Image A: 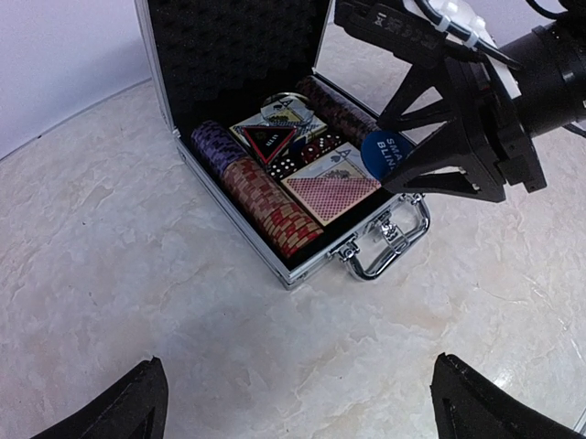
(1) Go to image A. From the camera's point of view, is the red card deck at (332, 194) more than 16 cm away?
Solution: Yes
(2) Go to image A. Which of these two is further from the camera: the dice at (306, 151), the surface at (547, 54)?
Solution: That's the dice at (306, 151).
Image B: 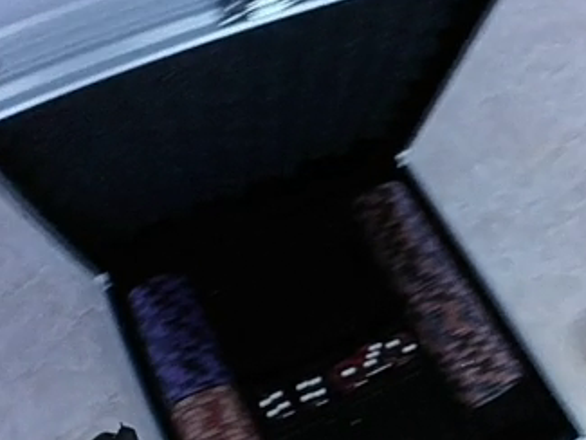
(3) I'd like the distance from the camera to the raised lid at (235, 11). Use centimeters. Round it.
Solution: Approximately 18 cm.
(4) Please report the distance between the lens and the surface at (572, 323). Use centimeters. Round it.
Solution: 37 cm.
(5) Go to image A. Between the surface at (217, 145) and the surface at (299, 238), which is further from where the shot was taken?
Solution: It's the surface at (217, 145).
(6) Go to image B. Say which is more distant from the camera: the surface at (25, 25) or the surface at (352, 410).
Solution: The surface at (352, 410) is further away.
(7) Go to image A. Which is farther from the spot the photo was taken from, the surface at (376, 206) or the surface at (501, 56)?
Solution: The surface at (376, 206) sits farther back.
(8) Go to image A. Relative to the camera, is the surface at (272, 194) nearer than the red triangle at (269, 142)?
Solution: Yes
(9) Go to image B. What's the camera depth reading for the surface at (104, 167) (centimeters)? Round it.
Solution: Around 24 cm.
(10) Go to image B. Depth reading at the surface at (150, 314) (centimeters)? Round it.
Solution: Somewhere near 34 cm.
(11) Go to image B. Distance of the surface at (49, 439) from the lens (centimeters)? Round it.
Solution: Roughly 35 cm from the viewpoint.
